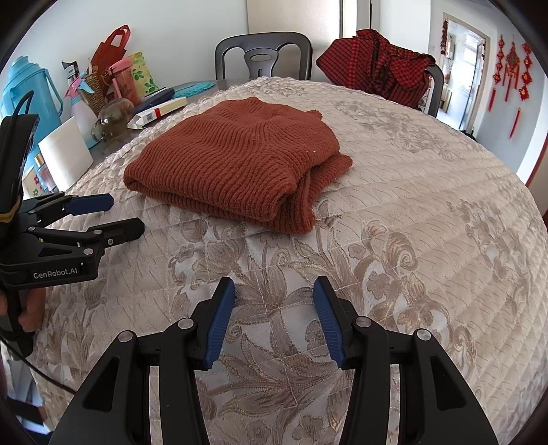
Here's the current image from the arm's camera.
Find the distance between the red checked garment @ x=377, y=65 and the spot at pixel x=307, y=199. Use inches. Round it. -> Around 29 inches.
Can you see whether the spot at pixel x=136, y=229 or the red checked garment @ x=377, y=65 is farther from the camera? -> It's the red checked garment @ x=377, y=65.
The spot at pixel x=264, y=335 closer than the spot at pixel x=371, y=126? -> Yes.
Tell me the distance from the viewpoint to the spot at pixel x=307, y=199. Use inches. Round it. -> It's 6 inches away.
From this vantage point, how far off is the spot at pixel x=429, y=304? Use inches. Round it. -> Around 4 inches.
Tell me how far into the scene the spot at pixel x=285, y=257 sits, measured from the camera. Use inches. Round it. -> It's roughly 6 inches from the lens.
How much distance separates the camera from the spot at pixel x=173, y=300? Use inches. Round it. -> 5 inches from the camera.
